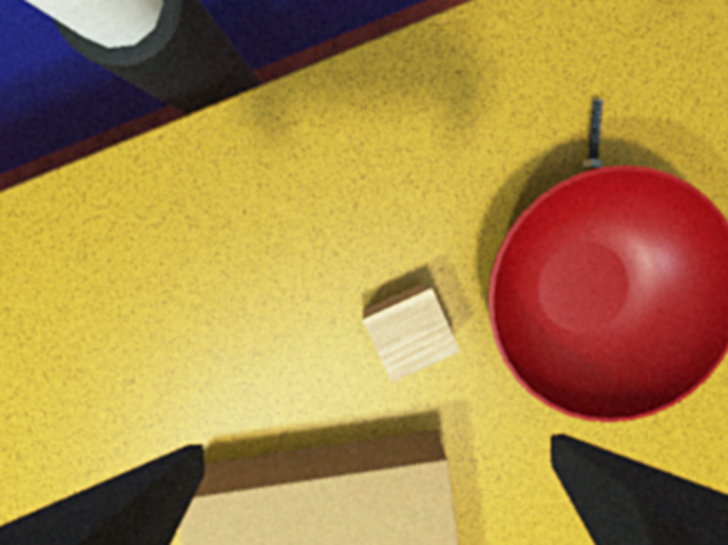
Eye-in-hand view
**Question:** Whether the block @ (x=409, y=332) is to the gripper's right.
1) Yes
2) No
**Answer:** 1

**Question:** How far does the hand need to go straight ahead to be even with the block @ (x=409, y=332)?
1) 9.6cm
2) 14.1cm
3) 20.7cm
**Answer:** 3

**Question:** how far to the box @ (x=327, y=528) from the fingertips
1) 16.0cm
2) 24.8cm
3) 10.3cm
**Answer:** 2

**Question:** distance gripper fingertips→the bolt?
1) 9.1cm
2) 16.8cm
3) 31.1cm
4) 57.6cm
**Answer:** 3

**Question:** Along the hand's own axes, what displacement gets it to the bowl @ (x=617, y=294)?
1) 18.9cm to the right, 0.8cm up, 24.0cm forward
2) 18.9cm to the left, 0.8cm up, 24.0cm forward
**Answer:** 1

